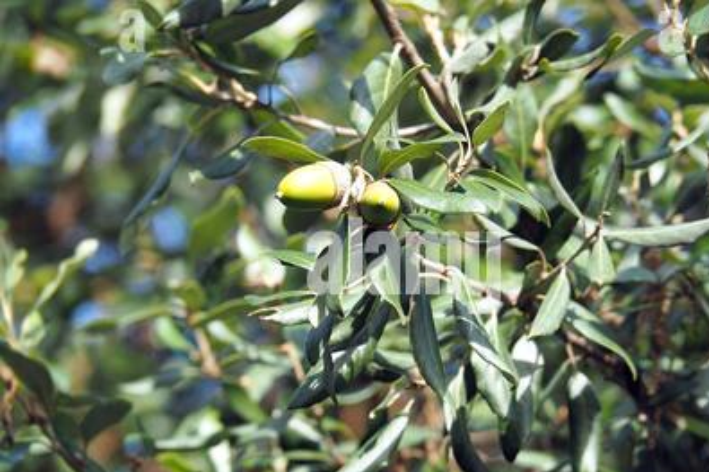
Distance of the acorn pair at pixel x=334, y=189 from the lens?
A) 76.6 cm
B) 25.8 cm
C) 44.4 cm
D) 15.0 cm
A)
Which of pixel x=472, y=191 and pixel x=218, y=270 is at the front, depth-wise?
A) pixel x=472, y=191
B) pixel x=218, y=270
A)
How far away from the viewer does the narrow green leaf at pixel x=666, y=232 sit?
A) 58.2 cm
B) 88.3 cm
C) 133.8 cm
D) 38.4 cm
B)
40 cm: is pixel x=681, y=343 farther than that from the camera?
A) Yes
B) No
A)
